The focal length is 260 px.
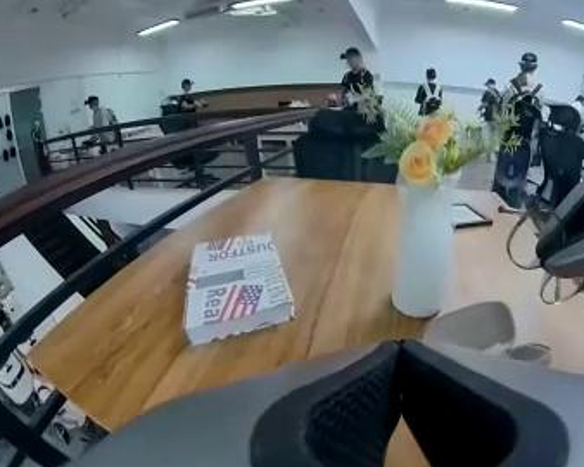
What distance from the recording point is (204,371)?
367mm

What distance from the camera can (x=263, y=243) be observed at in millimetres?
594

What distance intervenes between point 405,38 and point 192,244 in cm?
562.7

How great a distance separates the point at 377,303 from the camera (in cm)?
42.8

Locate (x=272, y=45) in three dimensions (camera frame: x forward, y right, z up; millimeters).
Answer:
(5315, -717, 4162)

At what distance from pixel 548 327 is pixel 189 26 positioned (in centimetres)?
812.4

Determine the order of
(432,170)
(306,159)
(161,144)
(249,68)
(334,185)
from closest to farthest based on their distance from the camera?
(432,170)
(161,144)
(334,185)
(306,159)
(249,68)

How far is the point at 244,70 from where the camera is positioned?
5815 millimetres

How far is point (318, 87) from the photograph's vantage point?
17.996 feet

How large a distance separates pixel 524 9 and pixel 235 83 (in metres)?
6.522

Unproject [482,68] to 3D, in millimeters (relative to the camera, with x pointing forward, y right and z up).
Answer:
(3671, 3577, 3423)

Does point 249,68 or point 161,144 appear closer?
point 161,144

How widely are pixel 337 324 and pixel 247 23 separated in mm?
6969

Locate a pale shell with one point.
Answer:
(479, 327)

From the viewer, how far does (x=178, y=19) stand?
4.886 m

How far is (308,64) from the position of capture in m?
5.300

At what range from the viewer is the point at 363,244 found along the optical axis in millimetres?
608

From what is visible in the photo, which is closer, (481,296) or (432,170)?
(432,170)
